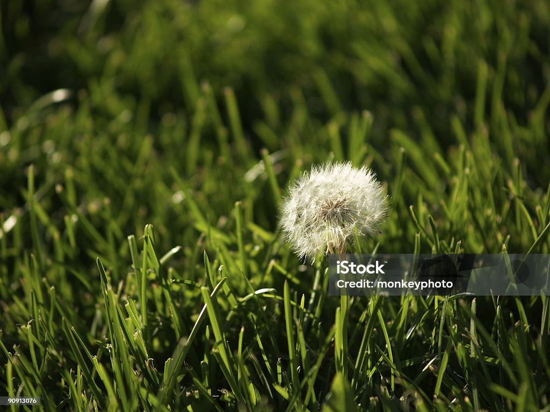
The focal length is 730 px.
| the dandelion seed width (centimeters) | 4.2 |
